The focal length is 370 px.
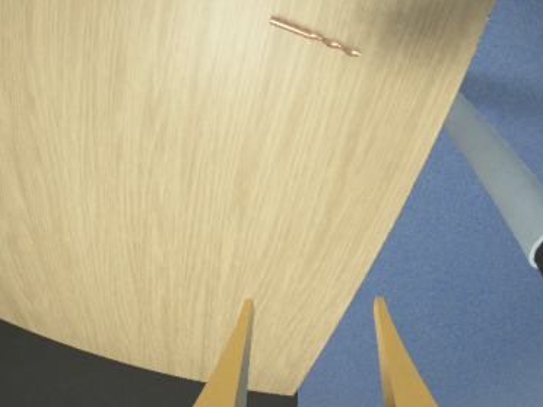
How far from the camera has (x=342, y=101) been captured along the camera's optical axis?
1.194 ft

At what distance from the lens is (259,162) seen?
16.38 inches

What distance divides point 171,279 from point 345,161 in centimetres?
32.0

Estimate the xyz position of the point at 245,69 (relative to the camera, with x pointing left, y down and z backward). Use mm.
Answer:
(26, -131, -352)

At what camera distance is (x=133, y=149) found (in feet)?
1.370

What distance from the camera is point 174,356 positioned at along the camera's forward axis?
70.6 cm

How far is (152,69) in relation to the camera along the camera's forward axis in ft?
1.171

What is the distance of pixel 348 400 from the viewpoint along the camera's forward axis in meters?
2.393

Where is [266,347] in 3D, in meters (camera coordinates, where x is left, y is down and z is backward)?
(0.012, 0.264, -0.652)

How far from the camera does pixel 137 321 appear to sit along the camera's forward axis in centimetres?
63.8

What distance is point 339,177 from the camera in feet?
1.376

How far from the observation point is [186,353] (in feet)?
2.273

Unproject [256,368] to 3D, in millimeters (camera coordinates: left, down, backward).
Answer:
(35, 332, -706)
